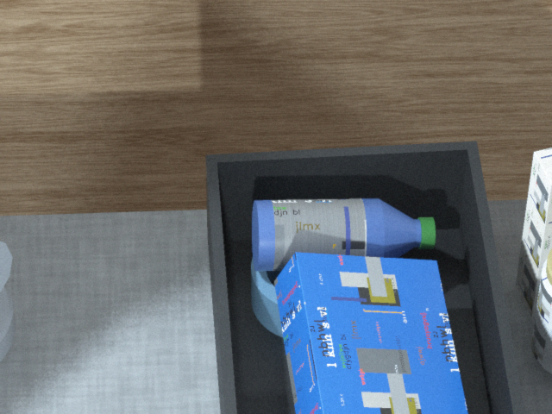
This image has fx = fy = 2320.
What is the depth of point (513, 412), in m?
2.01
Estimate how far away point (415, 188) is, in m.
2.25
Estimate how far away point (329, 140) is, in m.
2.73
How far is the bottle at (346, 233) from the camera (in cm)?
219.3
